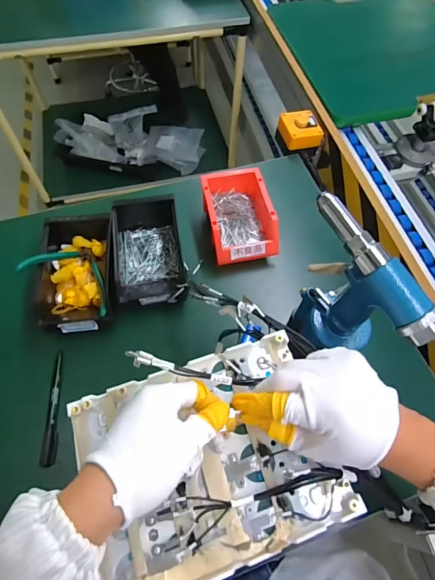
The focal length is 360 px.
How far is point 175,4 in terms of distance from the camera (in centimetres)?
110.3

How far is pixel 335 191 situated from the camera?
0.797 metres

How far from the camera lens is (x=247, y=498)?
34.3 centimetres

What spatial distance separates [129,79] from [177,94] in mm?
556

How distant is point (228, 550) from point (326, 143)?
2.476 feet

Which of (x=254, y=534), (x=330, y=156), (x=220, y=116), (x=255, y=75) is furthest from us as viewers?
(x=220, y=116)

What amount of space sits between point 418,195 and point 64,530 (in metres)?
1.362

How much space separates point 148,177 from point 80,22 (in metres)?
0.636

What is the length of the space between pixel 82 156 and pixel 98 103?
67.0cm

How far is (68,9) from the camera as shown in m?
1.096

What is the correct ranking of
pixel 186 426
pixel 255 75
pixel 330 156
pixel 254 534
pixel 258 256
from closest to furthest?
pixel 186 426 < pixel 254 534 < pixel 258 256 < pixel 330 156 < pixel 255 75

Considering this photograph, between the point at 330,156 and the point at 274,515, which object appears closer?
the point at 274,515

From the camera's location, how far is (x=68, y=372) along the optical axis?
542 mm

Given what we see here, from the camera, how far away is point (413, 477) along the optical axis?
324mm

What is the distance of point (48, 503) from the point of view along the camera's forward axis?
0.839ft

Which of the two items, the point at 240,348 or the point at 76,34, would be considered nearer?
the point at 240,348

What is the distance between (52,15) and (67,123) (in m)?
0.452

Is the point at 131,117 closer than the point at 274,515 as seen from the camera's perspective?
No

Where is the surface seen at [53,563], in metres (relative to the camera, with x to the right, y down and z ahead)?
(-0.099, 0.164, 0.237)

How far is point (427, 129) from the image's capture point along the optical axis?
85.9 centimetres

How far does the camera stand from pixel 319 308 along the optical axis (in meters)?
0.469

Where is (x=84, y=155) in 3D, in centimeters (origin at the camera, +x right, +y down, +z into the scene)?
(-57.6, -58.8, 153.1)

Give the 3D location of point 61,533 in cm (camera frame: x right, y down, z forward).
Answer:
(-9.8, 15.1, 24.4)
